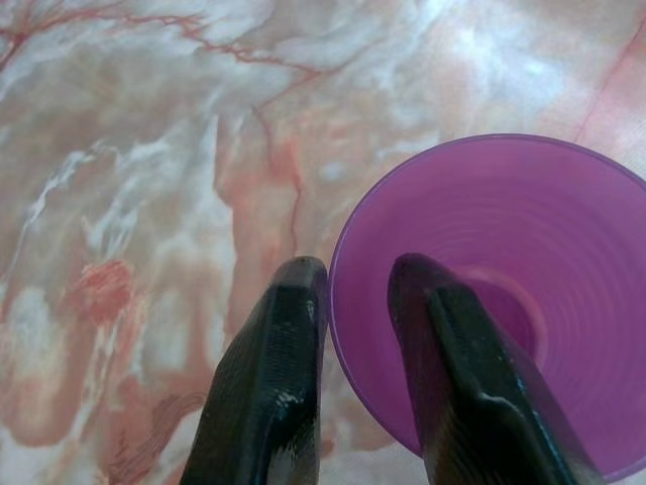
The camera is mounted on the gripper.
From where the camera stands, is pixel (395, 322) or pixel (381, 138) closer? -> Pixel (395, 322)
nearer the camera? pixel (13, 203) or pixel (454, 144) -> Pixel (454, 144)
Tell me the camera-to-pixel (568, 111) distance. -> About 0.183 meters
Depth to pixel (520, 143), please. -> About 0.108 meters
